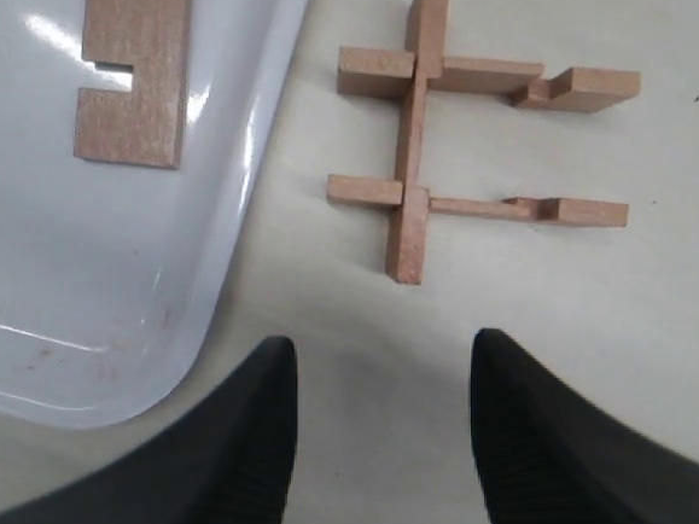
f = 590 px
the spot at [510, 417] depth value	94 millimeters
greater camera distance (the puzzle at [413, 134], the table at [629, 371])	The table
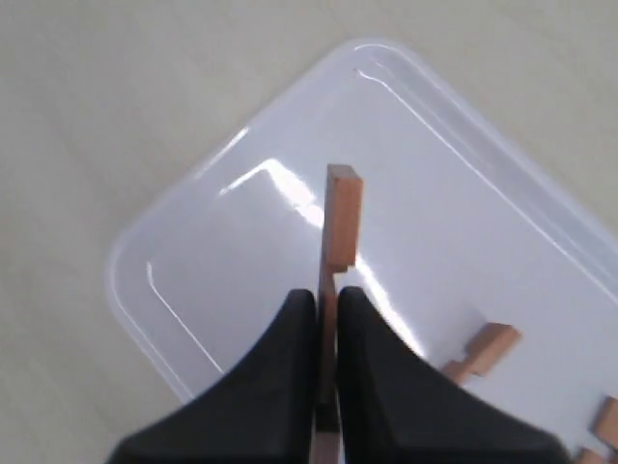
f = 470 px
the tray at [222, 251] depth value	231 millimeters
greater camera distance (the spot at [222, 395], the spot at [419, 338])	The spot at [419, 338]
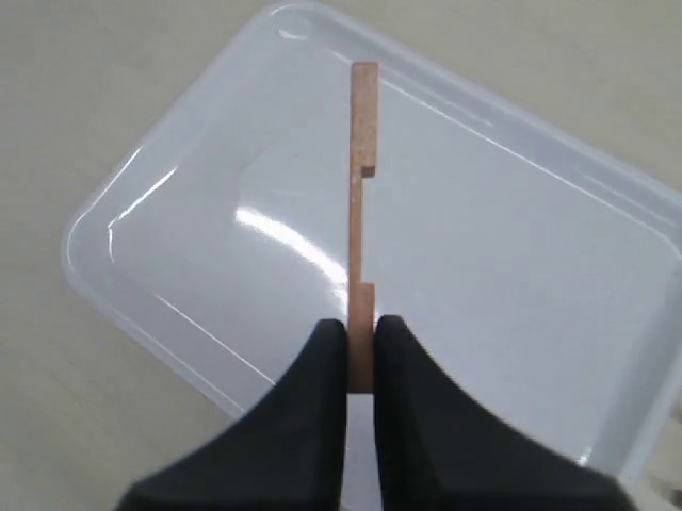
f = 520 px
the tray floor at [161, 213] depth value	254 millimeters
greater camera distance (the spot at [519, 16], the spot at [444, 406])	The spot at [519, 16]
